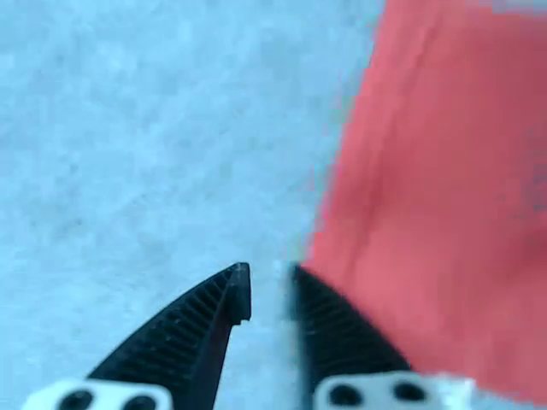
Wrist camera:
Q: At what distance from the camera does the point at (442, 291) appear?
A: about 161 millimetres
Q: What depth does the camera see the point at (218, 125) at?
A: about 185 millimetres
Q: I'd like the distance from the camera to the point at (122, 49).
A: about 186 millimetres
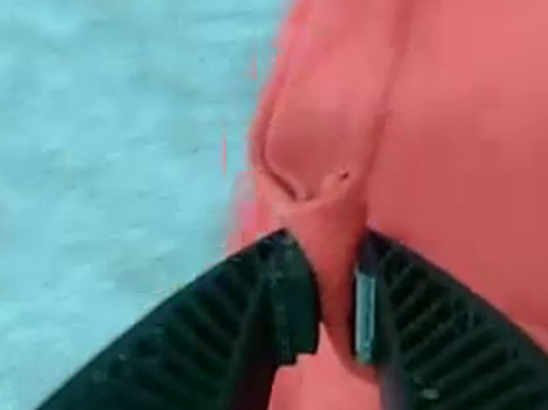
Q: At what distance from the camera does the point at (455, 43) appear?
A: about 158 millimetres
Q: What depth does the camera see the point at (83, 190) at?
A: about 187 millimetres
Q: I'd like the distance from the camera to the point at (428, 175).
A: about 162 millimetres
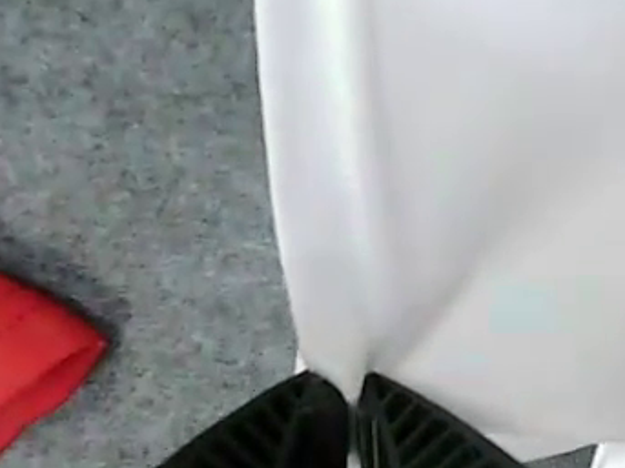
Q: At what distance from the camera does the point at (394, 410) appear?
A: about 121 millimetres
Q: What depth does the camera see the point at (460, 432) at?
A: about 111 millimetres
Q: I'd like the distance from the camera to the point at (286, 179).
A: about 159 millimetres
